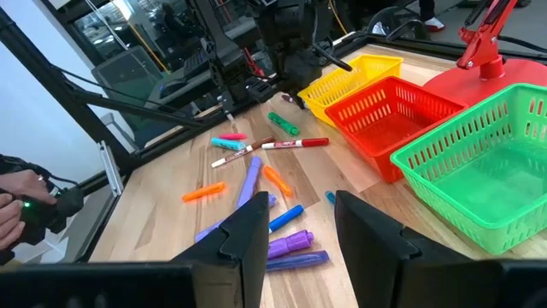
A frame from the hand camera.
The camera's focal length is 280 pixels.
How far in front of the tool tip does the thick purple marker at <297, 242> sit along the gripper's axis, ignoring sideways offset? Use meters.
Approximately 0.146 metres
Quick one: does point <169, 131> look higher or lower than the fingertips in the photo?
Higher
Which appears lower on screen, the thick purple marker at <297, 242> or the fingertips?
The thick purple marker at <297, 242>
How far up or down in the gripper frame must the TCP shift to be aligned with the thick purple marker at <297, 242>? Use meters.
Down 0.137 metres
